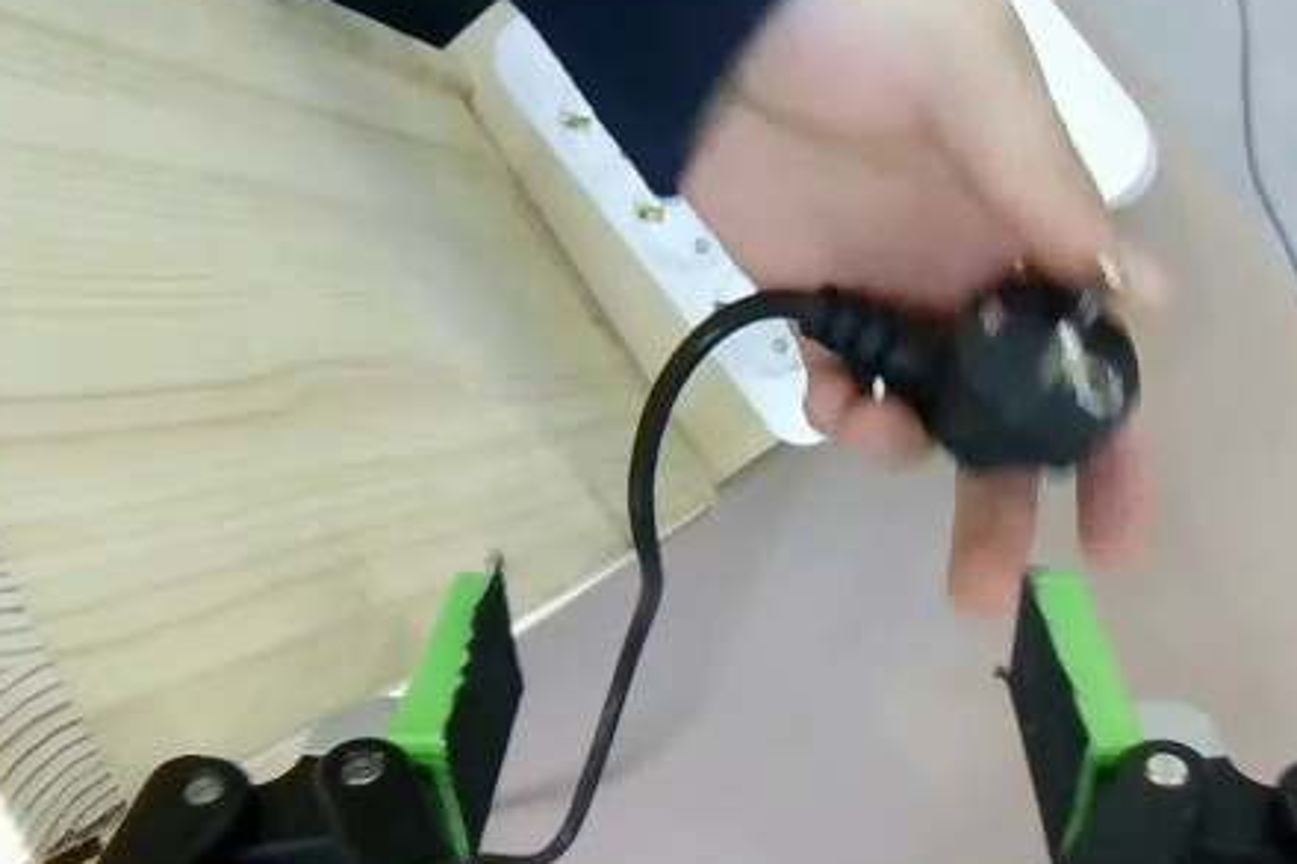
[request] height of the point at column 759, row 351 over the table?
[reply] ~91 mm.
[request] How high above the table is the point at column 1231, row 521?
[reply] ~0 mm.
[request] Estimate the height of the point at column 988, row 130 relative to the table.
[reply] ~223 mm.
